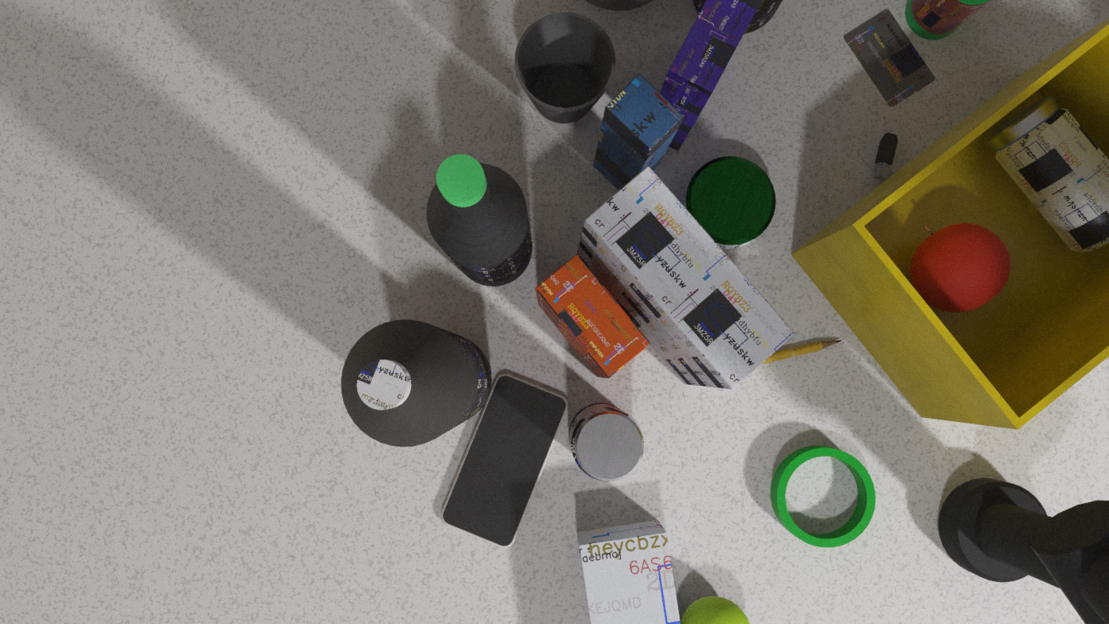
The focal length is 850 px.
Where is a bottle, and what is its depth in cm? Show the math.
Location: (413, 382)
Opposite edges: (381, 325), (445, 431)
Size in the image = √((445 - 381)² + (431 - 325)²) = 124 px
Real size ≈ 8.4 cm
Distance from the camera = focal length · real size / size in the image = 850 · 8.4 / 124 = 57.6 cm
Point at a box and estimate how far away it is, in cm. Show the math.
Location: (590, 318)
Opposite edges: (553, 274), (626, 363)
Size in the image = √((626 - 553)² + (363 - 274)²) = 115 px
Real size ≈ 8.8 cm
Distance from the camera = focal length · real size / size in the image = 850 · 8.8 / 115 = 65.0 cm
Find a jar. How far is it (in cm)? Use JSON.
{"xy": [1057, 172], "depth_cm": 76.7}
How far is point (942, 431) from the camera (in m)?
0.817
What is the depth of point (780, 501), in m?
0.788
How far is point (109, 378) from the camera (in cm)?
81.7
